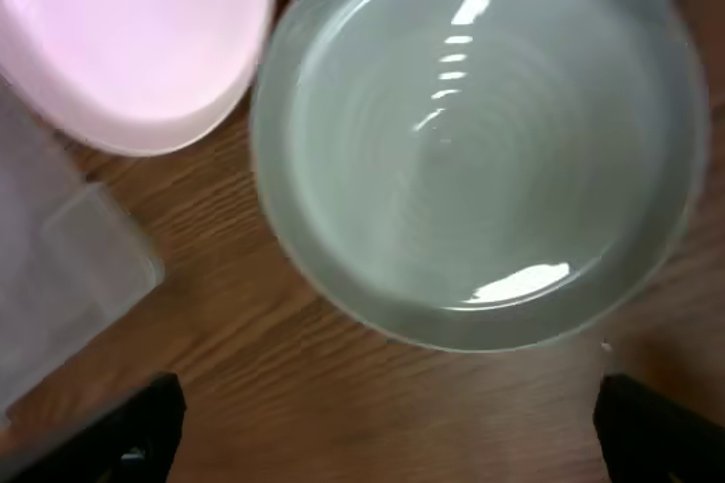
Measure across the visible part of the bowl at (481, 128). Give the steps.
Physical size: about 20.9 cm
Edges: (257, 175), (702, 175)
Size in pixels = 702 - 257 = 445 px
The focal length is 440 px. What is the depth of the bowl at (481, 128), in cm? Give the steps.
Depth = focal length * physical size / size in pixels = 440 * 20.9 / 445 = 20.7 cm
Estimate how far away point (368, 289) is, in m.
0.245
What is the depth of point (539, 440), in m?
0.249
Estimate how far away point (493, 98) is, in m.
0.187
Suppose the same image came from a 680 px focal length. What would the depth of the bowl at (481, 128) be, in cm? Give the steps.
Depth = focal length * physical size / size in pixels = 680 * 20.9 / 445 = 31.9 cm
